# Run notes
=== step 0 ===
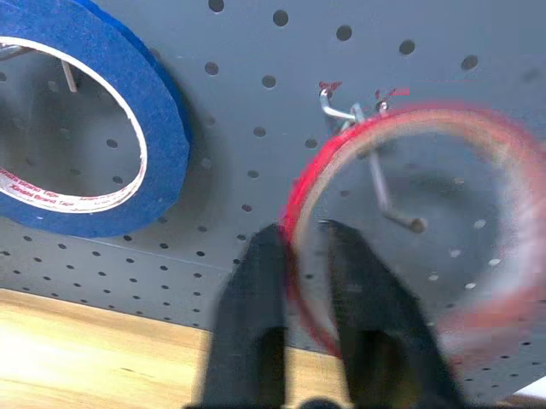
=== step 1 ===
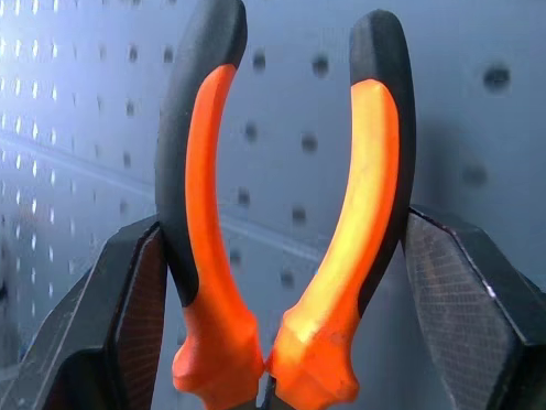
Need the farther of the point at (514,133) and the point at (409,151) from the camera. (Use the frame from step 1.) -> Probably the point at (514,133).
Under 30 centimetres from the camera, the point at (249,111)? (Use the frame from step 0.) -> yes
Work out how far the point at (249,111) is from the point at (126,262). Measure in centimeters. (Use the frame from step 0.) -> Around 14.8 centimetres, point to point.
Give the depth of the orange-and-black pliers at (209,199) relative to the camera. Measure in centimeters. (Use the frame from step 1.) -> About 8.4 centimetres from the camera.
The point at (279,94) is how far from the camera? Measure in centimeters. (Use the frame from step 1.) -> Its depth is about 14.8 centimetres.
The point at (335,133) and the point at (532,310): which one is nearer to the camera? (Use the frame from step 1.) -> It looks like the point at (532,310) is nearer.
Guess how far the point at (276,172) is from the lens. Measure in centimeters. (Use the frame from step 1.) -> Close to 15.2 centimetres.
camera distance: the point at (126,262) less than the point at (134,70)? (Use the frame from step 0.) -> no
